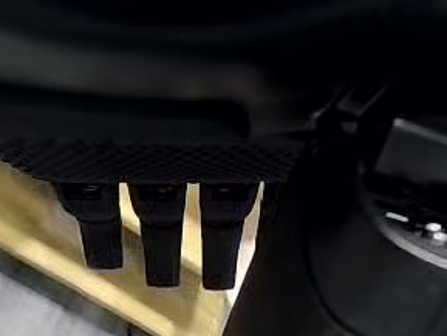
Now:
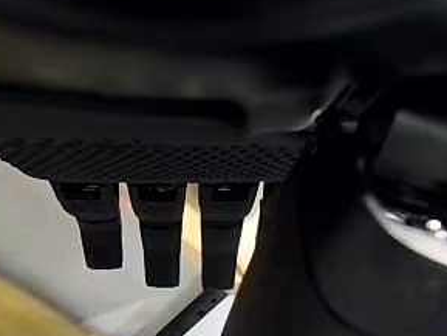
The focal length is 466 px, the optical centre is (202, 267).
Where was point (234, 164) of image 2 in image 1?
on the gripper
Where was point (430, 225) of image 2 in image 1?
on the gripper
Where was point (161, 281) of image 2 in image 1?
on the gripper
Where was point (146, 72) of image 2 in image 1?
on the gripper
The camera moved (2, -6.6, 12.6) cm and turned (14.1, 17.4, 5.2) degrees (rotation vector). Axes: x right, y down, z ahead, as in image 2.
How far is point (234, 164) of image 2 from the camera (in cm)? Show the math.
Match in image 1: it moves with the camera, so can't triangulate
Depth ~ 8.1 cm
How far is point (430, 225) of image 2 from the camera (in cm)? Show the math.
Match in image 1: it moves with the camera, so can't triangulate
Depth ~ 5.5 cm
